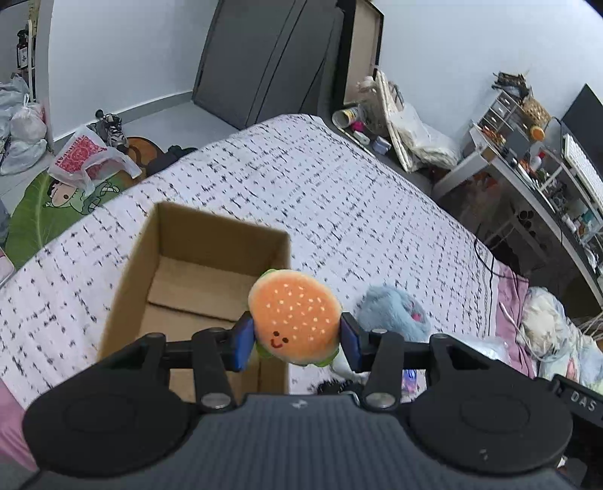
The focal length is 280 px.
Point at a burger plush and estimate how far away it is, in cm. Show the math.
Pixel: (296, 313)
Edge pixels: (251, 313), (339, 321)
Span in the image = √((339 - 251)² + (321 - 313)²) = 88 px
Physical span ≈ 4.2 cm
Depth = focal length · physical span / span in the image = 280 · 4.2 / 88 = 13.4 cm
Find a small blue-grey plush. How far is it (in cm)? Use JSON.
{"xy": [386, 307], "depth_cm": 33.2}
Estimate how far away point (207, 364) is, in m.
0.076
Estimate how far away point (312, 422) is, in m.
0.053
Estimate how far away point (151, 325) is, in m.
0.271
